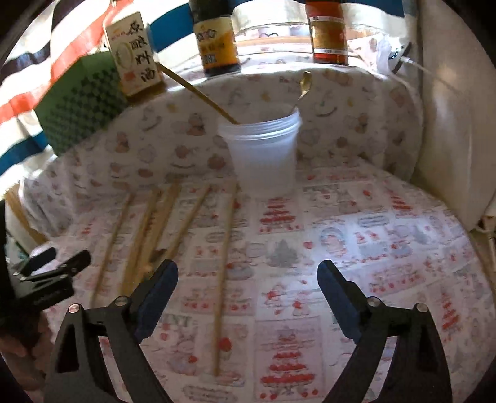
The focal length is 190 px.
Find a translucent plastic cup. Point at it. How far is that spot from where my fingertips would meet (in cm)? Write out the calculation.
Where the fingertips would meet: at (249, 261), depth ≈ 12.9 cm
Translucent plastic cup: at (263, 155), depth ≈ 19.5 cm
Forward = object depth - fingertip depth = 19.5 - 12.9 = 6.6 cm
Right of the fingertips ≈ 1.6 cm
Down from the fingertips ≈ -9.3 cm
Total distance = sqrt(forward^2 + right^2 + down^2) = sqrt(6.6^2 + 1.6^2 + (-9.3)^2) = 11.5 cm
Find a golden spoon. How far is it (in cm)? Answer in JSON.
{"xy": [305, 82], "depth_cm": 17.5}
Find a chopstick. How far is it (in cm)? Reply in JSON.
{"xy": [198, 93], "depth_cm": 19.2}
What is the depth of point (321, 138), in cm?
27.2
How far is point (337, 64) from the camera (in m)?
0.212
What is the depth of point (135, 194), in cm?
31.2
